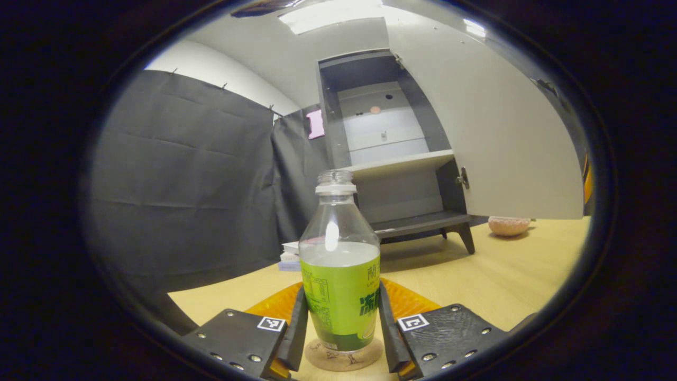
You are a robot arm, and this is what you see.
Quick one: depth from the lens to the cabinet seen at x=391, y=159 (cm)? 45.1 cm
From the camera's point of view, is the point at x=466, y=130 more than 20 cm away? Yes
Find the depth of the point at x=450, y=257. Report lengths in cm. 40.0 cm
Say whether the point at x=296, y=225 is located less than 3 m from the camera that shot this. Yes
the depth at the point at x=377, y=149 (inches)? 29.7 in
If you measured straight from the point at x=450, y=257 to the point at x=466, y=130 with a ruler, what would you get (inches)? 16.2 in
